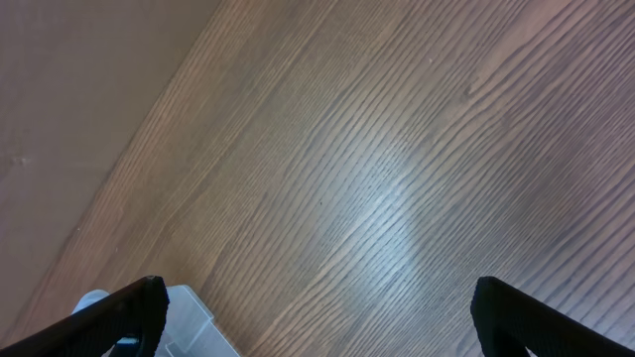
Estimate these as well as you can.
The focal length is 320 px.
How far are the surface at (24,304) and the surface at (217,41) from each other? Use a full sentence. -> Between the surface at (24,304) and the surface at (217,41), the distance is 60.6 centimetres.
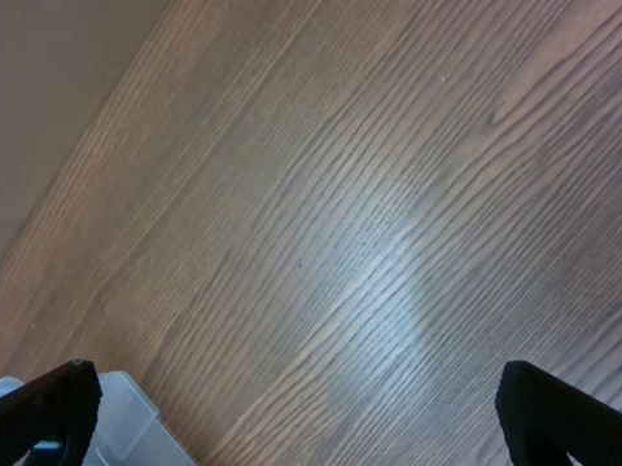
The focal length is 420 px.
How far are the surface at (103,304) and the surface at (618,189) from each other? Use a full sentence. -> Between the surface at (103,304) and the surface at (618,189), the distance is 51.3 centimetres.
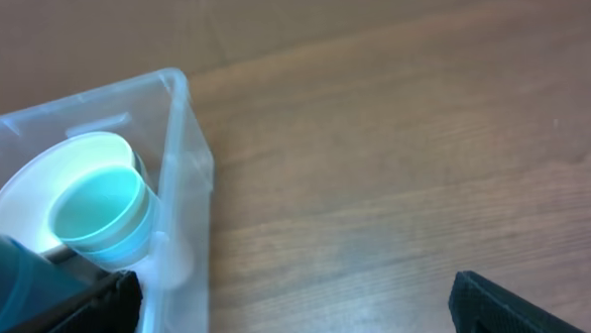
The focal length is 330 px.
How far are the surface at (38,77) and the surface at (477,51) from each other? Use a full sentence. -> Between the surface at (38,77) and the surface at (477,51), the distance is 77.9 centimetres.
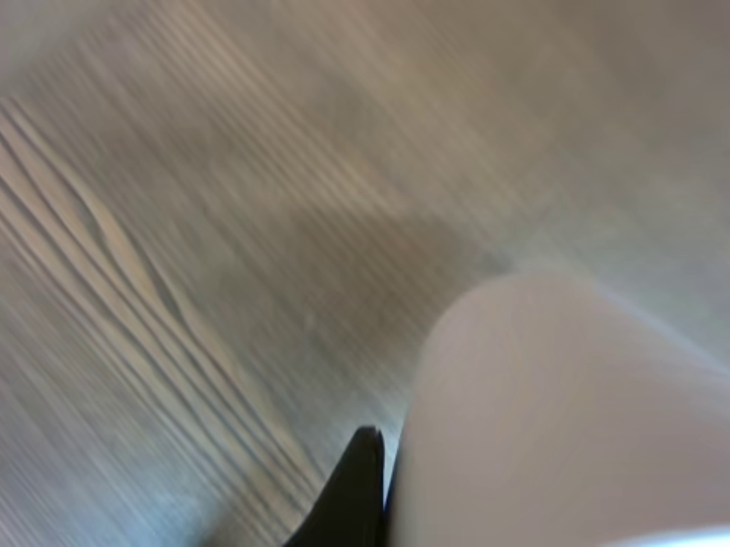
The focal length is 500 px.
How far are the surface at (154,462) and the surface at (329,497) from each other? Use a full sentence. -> Between the surface at (154,462) and the surface at (329,497), the distance is 18.2 centimetres.
